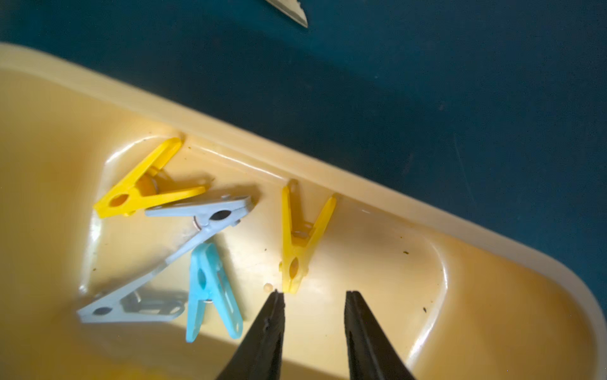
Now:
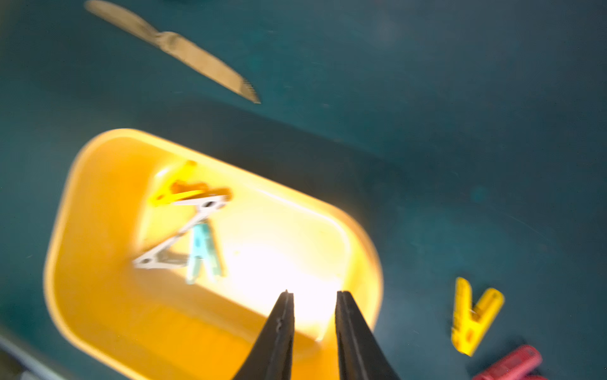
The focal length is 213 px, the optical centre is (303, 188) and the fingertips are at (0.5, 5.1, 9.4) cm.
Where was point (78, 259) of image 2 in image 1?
out of view
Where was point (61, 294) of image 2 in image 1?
out of view
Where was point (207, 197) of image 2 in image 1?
[217, 202]
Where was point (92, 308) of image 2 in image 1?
out of view
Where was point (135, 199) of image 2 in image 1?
[66, 202]
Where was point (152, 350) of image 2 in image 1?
out of view
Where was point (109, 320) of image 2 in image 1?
out of view
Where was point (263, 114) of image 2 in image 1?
[307, 49]
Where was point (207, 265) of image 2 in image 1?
[221, 310]
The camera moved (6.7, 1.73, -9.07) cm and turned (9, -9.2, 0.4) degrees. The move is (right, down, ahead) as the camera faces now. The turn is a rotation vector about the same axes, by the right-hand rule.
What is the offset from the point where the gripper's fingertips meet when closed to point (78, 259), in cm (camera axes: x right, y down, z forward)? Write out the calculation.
Match in image 1: out of view, so can't triangulate
Depth by eye ≈ 17.5 cm
Right of the camera ≈ -18.6 cm
Down from the camera ≈ 5.5 cm
From the fingertips = (right, down, depth) - fingertips = (-18.6, 5.5, 17.5) - (0.5, 5.1, 9.4) = (-19.1, 0.4, 8.1) cm
Between the fingers? no
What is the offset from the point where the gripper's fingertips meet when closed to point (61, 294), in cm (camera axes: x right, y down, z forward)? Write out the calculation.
Match in image 1: out of view, so can't triangulate
Depth by eye ≈ 16.4 cm
Right of the camera ≈ -18.7 cm
Down from the camera ≈ 7.7 cm
From the fingertips = (right, down, depth) - fingertips = (-18.7, 7.7, 16.4) - (0.5, 5.1, 9.4) = (-19.2, 2.6, 7.0) cm
Between the fingers? no
